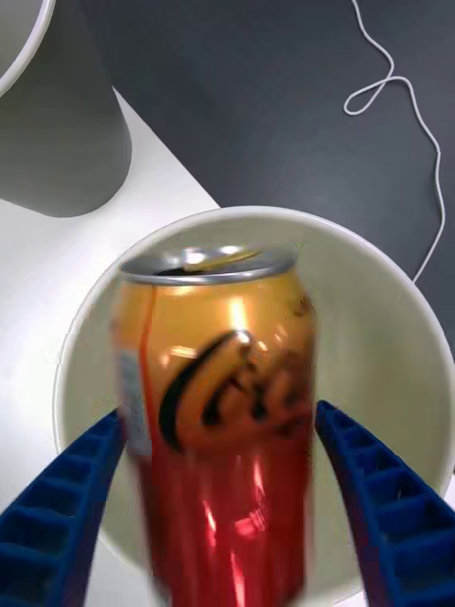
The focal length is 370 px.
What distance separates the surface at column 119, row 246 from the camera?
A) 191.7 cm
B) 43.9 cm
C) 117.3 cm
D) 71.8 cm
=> B
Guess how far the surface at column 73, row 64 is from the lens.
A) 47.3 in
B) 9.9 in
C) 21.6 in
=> B
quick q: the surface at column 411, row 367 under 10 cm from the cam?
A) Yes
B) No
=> B
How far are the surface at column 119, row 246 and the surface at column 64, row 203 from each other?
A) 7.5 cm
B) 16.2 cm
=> A
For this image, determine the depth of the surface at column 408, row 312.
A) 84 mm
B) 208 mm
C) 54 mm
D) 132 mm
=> B
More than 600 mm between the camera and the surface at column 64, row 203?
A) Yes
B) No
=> B
